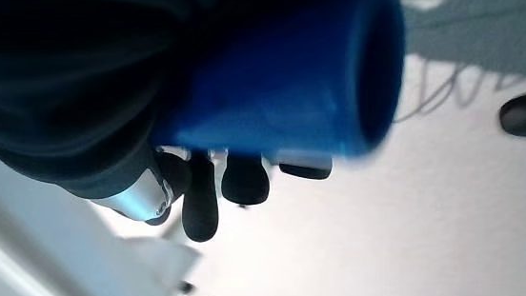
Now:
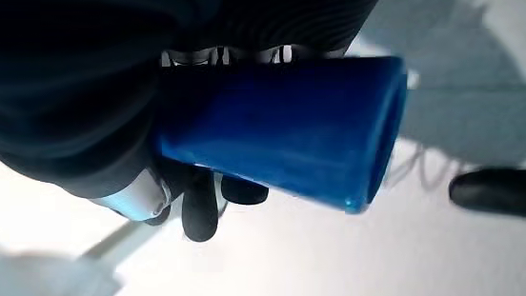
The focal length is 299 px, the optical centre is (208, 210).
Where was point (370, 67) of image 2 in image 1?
on the gripper
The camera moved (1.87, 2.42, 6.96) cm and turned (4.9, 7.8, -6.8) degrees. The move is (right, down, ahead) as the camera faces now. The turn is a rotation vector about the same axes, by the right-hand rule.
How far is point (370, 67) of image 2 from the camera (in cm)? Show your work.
Same point in image 1: it moves with the camera, so can't triangulate
Depth ≈ 7.3 cm
